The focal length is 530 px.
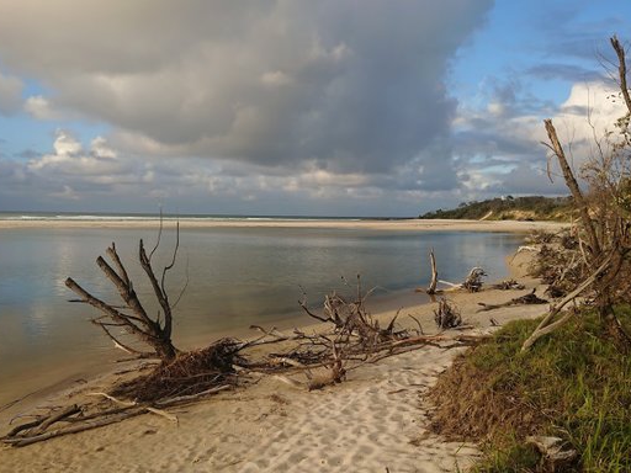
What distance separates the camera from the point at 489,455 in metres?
4.57

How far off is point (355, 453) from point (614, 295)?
3541 mm

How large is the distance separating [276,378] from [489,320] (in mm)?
6441

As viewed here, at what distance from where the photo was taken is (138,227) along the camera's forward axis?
202 feet

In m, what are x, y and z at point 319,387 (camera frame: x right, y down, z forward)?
(0.07, 2.26, 7.97)

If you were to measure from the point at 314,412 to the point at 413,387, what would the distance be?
1455 mm

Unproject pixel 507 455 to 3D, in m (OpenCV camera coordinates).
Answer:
(1.59, 1.82, 4.37)

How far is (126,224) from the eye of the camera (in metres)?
67.8

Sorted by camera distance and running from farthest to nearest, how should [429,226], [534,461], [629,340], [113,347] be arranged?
[429,226]
[113,347]
[629,340]
[534,461]

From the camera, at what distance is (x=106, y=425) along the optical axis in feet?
23.7

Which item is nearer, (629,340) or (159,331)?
(629,340)

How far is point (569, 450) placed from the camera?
416cm

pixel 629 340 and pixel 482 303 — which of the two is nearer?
pixel 629 340

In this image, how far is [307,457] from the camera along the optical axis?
18.2 feet

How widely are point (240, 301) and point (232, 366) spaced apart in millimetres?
8022

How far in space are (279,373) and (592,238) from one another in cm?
533

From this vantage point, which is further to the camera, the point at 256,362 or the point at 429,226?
the point at 429,226

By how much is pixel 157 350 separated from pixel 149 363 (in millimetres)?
593

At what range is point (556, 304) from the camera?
21.3 ft

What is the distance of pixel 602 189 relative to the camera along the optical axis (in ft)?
20.8

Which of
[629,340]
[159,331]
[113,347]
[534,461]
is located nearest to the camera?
[534,461]

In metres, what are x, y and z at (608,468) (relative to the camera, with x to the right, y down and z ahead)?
(2.19, 1.73, 3.91)

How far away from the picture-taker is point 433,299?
18.3m
